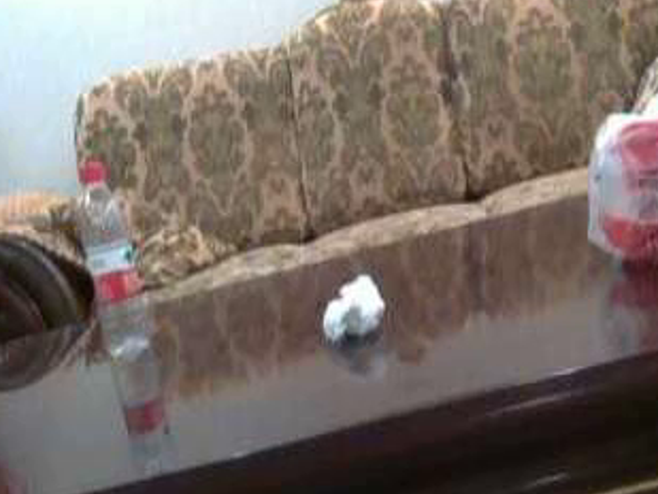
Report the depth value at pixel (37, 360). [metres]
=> Around 1.12 m
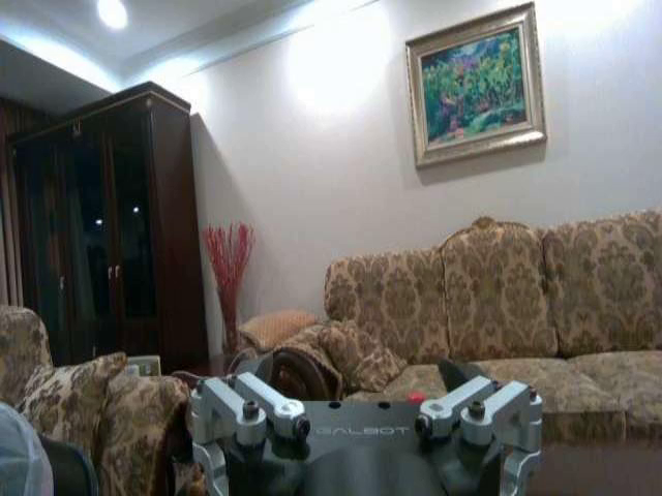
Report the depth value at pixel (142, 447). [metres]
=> Around 1.10 m
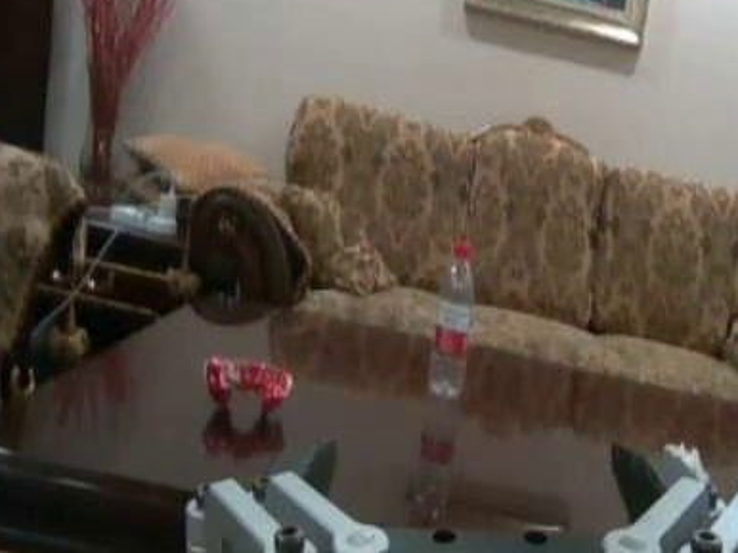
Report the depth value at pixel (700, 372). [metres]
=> Around 1.90 m
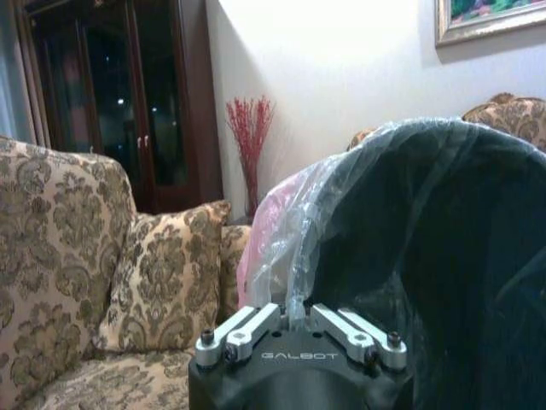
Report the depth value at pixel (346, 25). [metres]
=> Around 2.09 m
